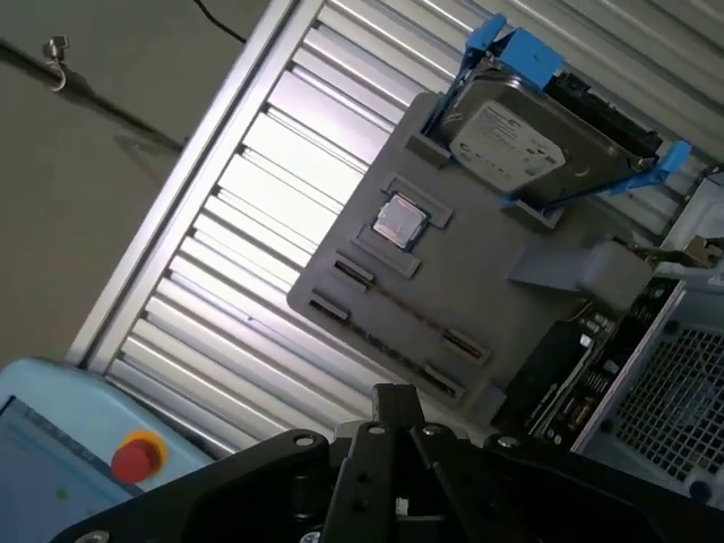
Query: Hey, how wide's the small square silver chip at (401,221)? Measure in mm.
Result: 36 millimeters.
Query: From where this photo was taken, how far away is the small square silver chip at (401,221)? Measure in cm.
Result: 35.0 centimeters.
